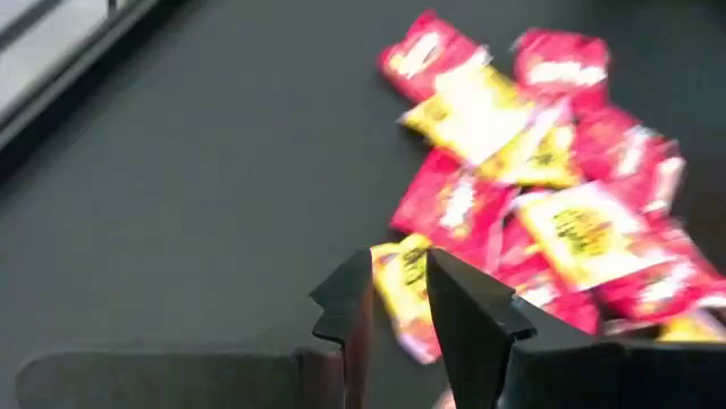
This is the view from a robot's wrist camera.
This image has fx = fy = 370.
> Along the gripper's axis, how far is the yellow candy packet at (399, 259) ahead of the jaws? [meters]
Around 0.111 m.
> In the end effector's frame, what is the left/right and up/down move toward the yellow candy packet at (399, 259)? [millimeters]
11 mm to the right / 55 mm down.
